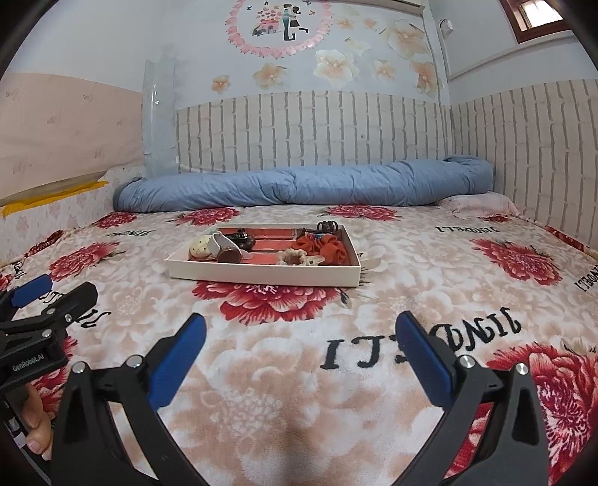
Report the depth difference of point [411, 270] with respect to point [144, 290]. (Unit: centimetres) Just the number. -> 5.2
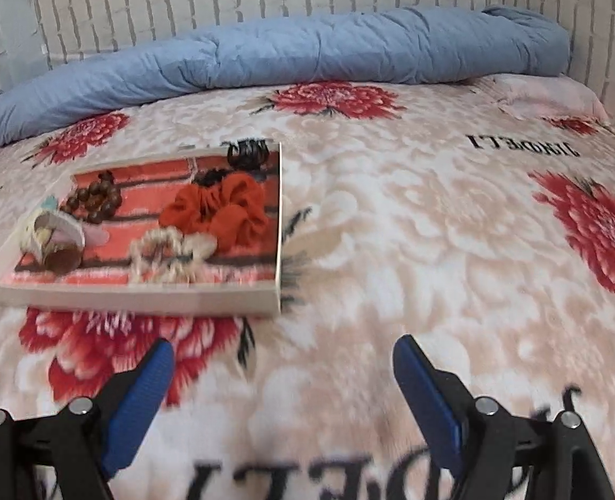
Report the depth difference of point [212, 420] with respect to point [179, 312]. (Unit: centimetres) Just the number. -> -5.6
